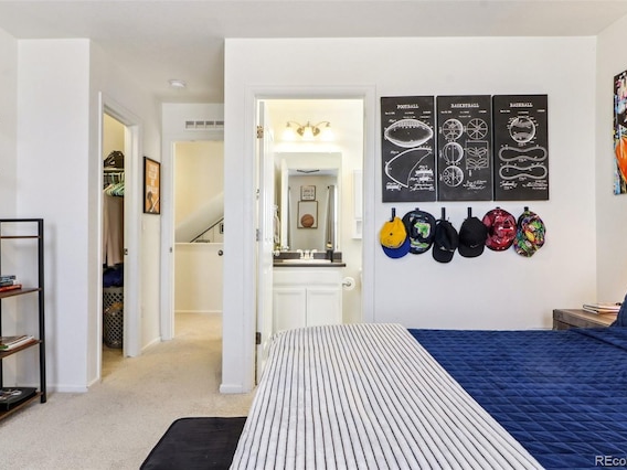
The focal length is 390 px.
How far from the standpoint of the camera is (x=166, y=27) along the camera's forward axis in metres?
2.46

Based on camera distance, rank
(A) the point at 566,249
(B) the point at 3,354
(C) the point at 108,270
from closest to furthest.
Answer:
1. (B) the point at 3,354
2. (A) the point at 566,249
3. (C) the point at 108,270

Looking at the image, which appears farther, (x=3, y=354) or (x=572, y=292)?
(x=572, y=292)

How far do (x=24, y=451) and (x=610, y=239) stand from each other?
3.53m

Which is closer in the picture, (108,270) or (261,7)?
(261,7)

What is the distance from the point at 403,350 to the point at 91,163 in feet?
8.15

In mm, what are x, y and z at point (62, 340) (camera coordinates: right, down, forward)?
(-1742, 731, 2674)

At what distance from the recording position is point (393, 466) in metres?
0.65

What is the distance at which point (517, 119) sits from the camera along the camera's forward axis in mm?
2586

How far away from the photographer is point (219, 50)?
110 inches

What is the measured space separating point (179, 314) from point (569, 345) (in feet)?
15.4

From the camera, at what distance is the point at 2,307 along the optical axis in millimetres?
2529

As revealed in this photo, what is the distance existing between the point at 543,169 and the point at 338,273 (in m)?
1.78

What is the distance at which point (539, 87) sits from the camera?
2.61 m

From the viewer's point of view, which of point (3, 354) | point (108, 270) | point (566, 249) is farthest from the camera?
point (108, 270)

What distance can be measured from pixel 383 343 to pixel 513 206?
1.69 meters

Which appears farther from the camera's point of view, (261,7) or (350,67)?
(350,67)

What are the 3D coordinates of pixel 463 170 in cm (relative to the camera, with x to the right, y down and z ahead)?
(100, -43, 258)

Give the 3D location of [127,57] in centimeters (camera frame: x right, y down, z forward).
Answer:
(-141, -134, 293)

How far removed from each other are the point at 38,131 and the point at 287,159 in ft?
6.75

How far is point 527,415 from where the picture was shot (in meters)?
0.86

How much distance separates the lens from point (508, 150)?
2.57 m

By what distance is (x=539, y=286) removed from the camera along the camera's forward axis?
2.60 metres
